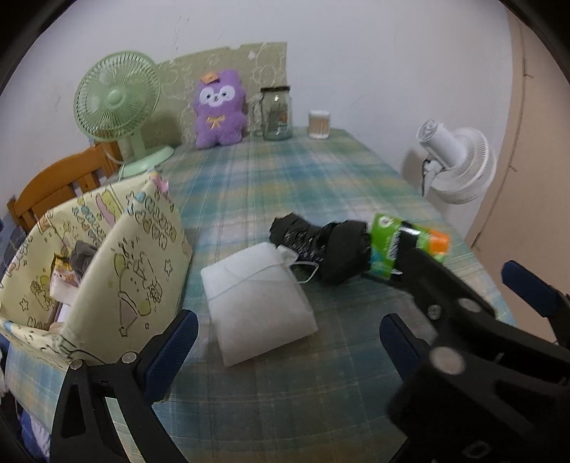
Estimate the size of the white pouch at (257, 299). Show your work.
Real size ≈ 7.0 cm
Endpoints: (211, 318), (298, 283)
Size in pixels = √((298 − 211)² + (318 − 283)²) = 94 px
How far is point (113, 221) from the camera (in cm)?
16.3
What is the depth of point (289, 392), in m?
0.123
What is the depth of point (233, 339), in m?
0.138
